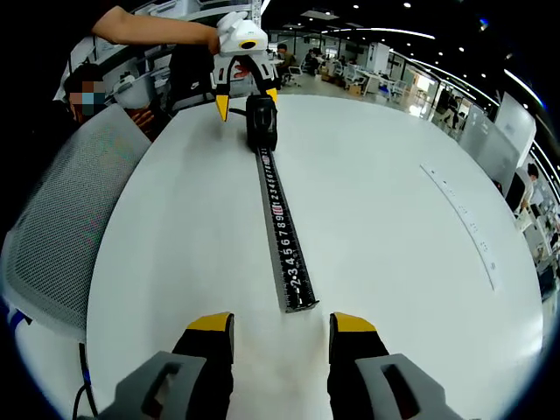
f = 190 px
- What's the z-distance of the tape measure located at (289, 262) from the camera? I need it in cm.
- 15.0 centimeters
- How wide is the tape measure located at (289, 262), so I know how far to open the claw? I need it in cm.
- 2.6 centimeters
